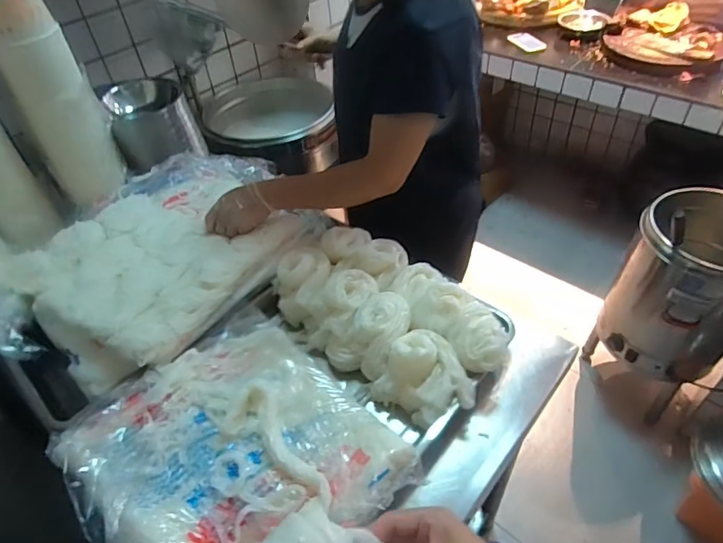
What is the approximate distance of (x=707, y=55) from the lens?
58.34 inches

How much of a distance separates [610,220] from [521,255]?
0.405m

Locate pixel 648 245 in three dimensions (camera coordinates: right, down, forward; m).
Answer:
(0.729, -0.066, 1.237)

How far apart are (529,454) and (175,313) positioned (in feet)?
3.631

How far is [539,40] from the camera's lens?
70.09 inches

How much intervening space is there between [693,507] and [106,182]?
1.598 m

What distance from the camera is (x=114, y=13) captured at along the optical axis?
1.283m

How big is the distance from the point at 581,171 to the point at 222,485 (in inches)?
86.23

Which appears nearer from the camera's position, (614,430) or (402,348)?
(402,348)

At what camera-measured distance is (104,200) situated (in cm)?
102.2

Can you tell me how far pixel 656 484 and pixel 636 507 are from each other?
0.090 m

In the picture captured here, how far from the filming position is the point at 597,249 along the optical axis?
2.078 m

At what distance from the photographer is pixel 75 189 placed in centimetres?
99.5

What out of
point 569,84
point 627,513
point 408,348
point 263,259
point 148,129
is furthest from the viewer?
point 569,84

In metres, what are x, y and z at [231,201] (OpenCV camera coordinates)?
(-0.233, -0.125, 0.872)

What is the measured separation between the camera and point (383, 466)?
0.612 metres

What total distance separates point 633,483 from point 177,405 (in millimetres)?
1380

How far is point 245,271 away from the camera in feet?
2.783

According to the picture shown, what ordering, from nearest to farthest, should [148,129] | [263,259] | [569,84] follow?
[263,259] → [148,129] → [569,84]

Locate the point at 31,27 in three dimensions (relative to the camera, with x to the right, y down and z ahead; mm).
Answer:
(-555, -408, 817)

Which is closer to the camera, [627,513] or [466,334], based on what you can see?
[466,334]

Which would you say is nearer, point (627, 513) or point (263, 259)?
point (263, 259)

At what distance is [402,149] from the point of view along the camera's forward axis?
818 millimetres
